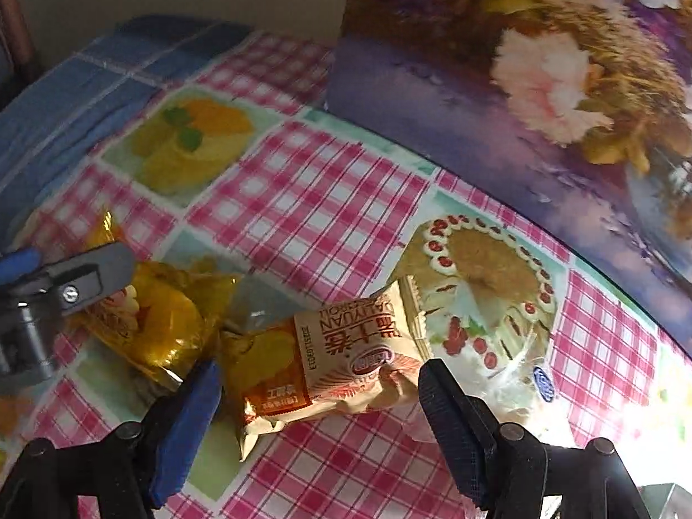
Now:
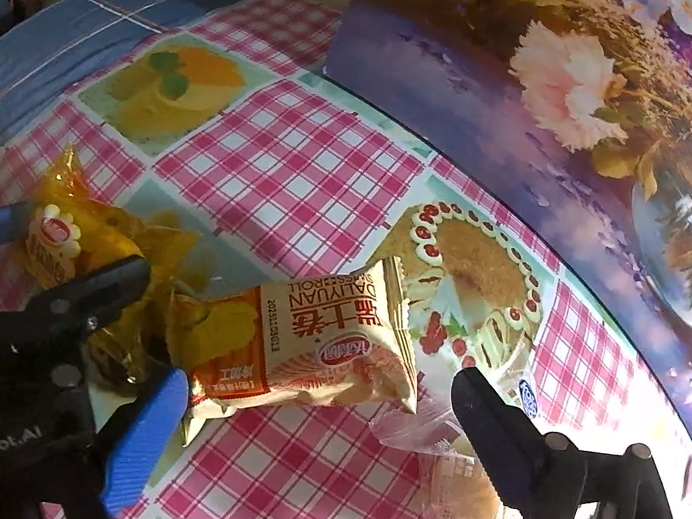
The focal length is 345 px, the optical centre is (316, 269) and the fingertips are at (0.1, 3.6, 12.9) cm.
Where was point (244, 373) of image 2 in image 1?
[288, 391]
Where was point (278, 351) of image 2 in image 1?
[316, 368]
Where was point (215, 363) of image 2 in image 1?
[262, 386]
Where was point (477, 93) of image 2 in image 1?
[468, 107]
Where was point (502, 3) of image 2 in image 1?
[476, 17]
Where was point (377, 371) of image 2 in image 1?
[401, 376]
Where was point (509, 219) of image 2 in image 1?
[515, 220]
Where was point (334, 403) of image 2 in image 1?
[369, 408]
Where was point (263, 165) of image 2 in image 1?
[283, 204]
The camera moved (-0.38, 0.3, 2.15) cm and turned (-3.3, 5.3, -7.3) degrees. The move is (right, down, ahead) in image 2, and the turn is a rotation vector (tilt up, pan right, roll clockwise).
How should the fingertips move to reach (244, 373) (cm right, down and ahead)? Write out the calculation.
Match in image 1: (288, 391)
Lens distortion: too large to triangulate
Depth by eye ≈ 11.4 cm
Right of the camera ≈ -2.5 cm
Down from the camera ≈ 3.6 cm
Offset = (right, down, depth) - fingertips = (-2.5, 3.6, 11.4) - (0.1, 3.6, 12.9) = (-2.6, 0.0, -1.5) cm
Would the fingertips close on that exact spot? maybe
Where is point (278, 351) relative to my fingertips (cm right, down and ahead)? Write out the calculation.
Match in image 1: (316, 368)
Lens distortion: small
Corrected for the turn = (316, 368) rotated by (3.3, -5.3, 7.3) degrees = (273, 345)
Shift in y = 345 - 351 = -6 px, too small to triangulate
Depth by eye ≈ 11.7 cm
Right of the camera = (x - centre x) * depth / focal length = (278 - 316) * 11.7 / 345 = -1.3 cm
Down from the camera = (y - centre y) * depth / focal length = (351 - 269) * 11.7 / 345 = 2.8 cm
Offset = (right, down, depth) - fingertips = (-1.3, 2.8, 11.7) - (0.1, 3.6, 12.9) = (-1.4, -0.8, -1.2) cm
Would the fingertips close on that exact spot? maybe
